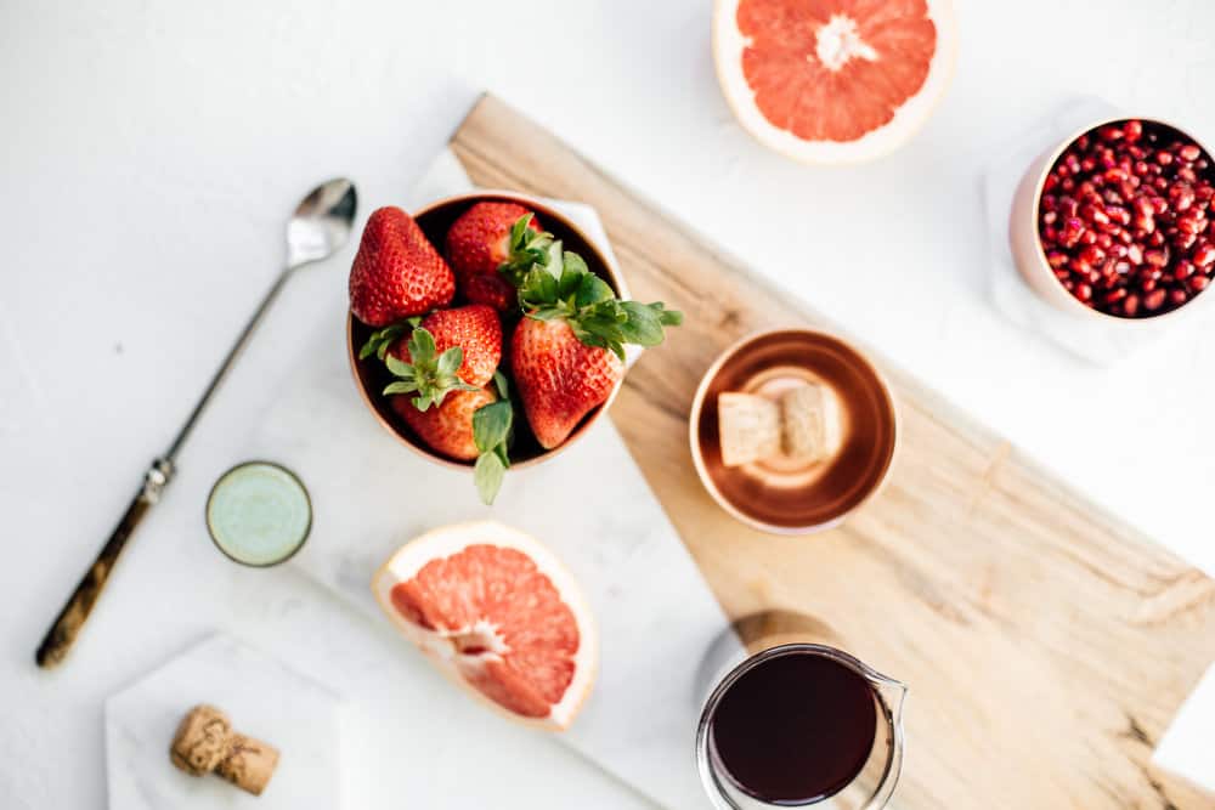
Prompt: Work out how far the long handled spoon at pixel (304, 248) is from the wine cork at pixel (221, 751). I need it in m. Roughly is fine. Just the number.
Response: 0.24

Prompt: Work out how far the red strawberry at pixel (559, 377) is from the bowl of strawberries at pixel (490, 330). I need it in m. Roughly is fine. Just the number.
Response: 0.03

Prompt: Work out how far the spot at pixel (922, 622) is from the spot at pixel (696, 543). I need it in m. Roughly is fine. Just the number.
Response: 0.11

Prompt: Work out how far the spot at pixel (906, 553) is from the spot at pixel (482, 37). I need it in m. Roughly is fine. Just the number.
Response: 0.32

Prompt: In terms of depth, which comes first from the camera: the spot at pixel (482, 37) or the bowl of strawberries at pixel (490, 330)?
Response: bowl of strawberries at pixel (490, 330)

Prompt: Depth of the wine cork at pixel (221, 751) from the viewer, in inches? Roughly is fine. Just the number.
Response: 24

